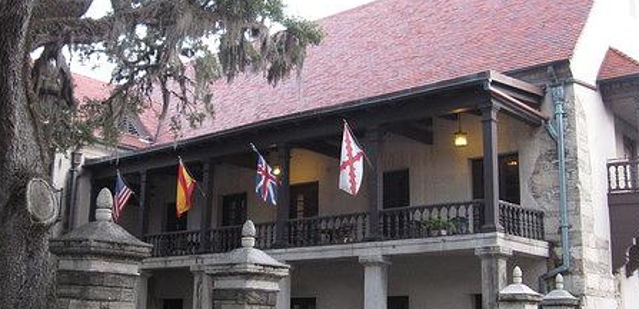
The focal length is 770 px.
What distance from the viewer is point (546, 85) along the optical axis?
17185 mm

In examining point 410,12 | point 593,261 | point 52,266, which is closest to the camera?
point 52,266

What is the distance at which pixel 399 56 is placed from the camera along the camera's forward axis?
2150 cm

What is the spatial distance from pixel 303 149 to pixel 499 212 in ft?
22.1

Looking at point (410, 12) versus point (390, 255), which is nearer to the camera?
point (390, 255)

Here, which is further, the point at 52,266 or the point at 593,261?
the point at 593,261

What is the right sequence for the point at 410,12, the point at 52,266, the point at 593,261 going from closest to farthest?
the point at 52,266 < the point at 593,261 < the point at 410,12

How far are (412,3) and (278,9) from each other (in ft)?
39.0

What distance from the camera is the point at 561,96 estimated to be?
16.8m

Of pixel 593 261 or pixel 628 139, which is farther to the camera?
pixel 628 139

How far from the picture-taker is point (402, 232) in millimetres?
17081

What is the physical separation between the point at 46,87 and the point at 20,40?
347 cm

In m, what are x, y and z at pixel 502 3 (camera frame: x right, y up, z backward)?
(5.00, 4.12, -21.42)

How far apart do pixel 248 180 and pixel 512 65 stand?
29.4 ft

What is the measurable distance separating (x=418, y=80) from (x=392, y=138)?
1560mm

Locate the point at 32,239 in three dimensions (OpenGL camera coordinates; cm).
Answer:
(-355, -105, -936)

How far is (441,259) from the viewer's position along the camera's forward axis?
1800 centimetres

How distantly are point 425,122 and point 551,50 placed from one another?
3232mm

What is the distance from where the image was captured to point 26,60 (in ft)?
34.7

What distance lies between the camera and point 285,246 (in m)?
18.2

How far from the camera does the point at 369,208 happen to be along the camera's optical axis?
55.4 feet

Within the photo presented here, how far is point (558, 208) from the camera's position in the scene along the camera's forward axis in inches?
649

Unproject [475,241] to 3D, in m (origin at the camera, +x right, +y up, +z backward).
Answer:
(3.00, -1.67, -14.91)
